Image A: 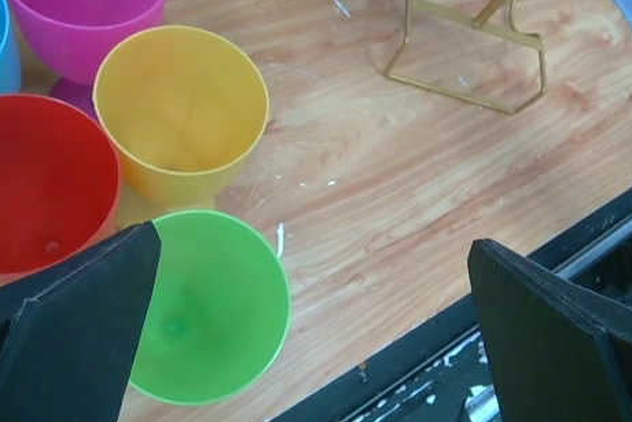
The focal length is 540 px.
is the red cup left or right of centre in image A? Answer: Left.
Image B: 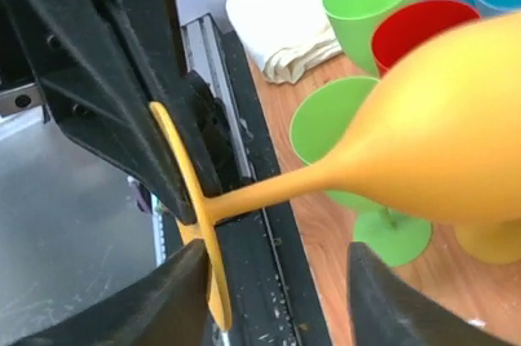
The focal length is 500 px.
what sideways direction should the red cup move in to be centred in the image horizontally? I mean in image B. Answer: Left.
